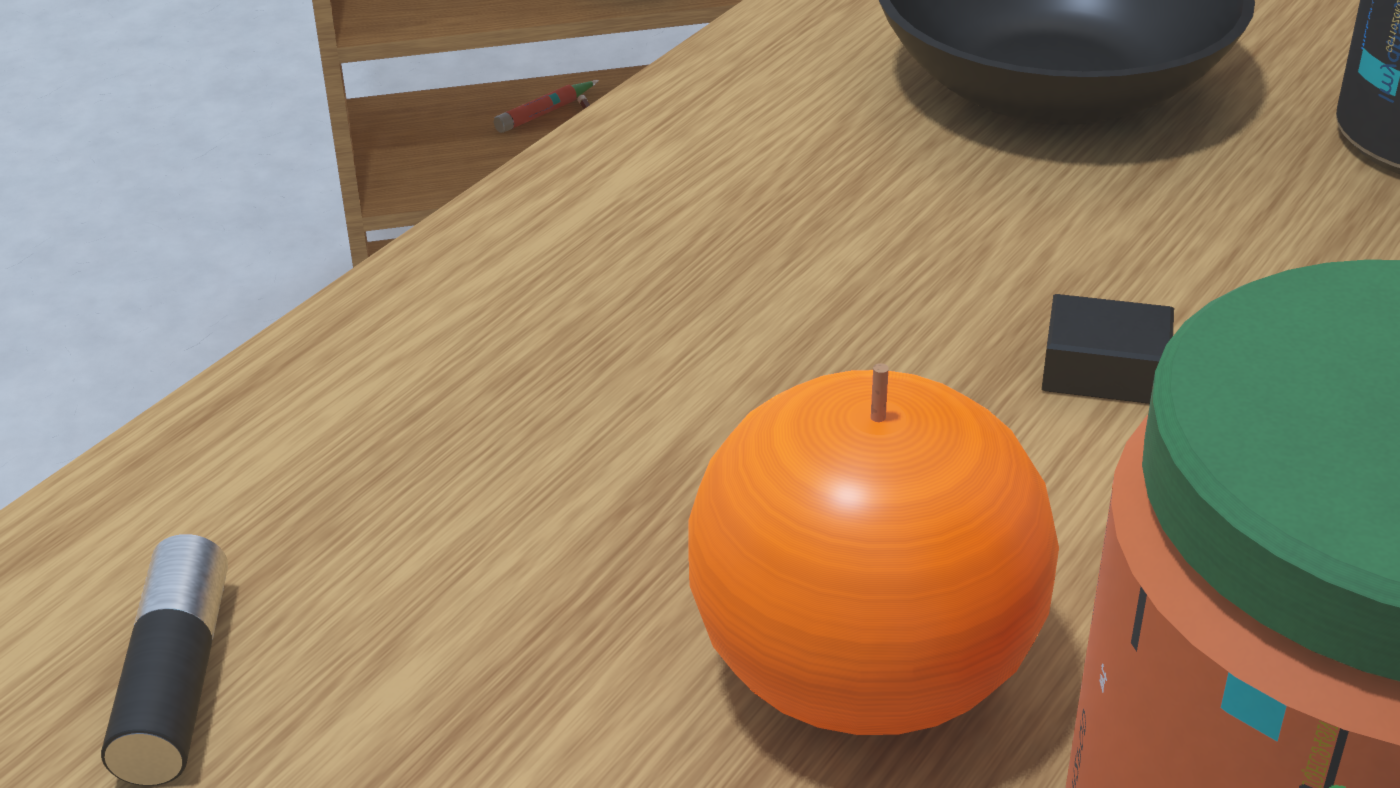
1. What's the camera depth reading for the battery seen at [166, 662] (inches)?
12.9 inches.
2. Give the depth of the block seen at [1105, 347] relative to the camera. Answer in inches.
15.7 inches.
3. How far away from the viewer does the spot at pixel [1265, 412] sit (inches)?
9.4 inches.
4. Is the gap between the camera and the spot at pixel [138, 549] smaller than 9 inches? Yes or no?
No.
5. How far from the battery seen at [166, 662] is the spot at pixel [138, 549] (inches)?
2.0 inches.
6. Compute the depth of the spot at pixel [605, 763] in camera coordinates. Answer in inches.
12.9 inches.
7. Could you estimate how far the spot at pixel [30, 381] is from the camera (inches)?
76.2 inches.
8. Is the spot at pixel [649, 265] farther from the camera than the spot at pixel [862, 450]? Yes or no?
Yes.
